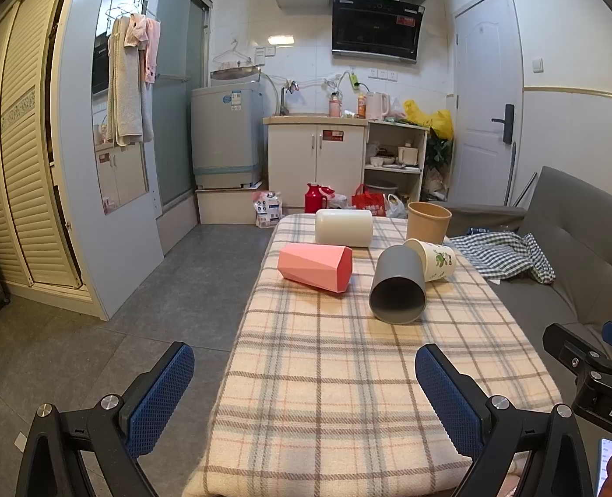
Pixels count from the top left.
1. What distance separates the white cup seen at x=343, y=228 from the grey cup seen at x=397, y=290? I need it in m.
0.165 meters
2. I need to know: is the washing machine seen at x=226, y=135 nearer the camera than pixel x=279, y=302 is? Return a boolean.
false
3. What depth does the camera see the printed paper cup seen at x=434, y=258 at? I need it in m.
0.365 meters
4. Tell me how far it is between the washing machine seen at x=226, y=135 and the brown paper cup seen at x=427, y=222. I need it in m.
1.690 meters
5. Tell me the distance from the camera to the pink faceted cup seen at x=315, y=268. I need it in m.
0.353 meters
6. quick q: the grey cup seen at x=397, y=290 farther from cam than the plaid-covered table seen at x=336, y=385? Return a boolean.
true
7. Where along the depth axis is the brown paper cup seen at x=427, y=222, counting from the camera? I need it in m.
0.446 meters
